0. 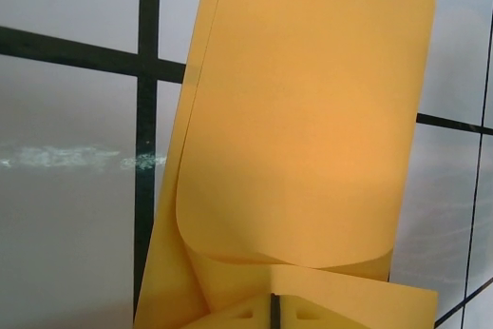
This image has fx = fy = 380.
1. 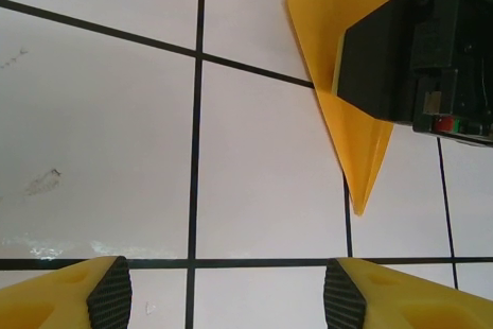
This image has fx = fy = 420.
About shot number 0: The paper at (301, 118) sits 0.050 metres from the gripper's fingertips.
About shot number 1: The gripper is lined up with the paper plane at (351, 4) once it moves 0.078 metres right and 0.023 metres up.
